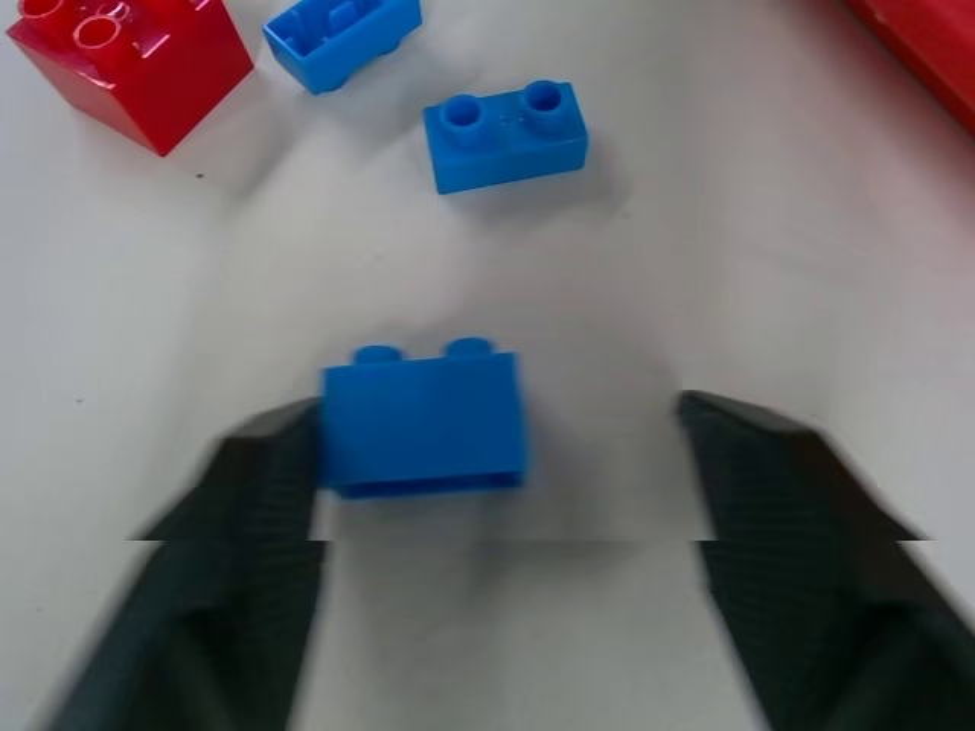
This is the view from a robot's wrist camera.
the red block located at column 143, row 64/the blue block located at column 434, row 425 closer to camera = The blue block
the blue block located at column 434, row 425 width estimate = 31 mm
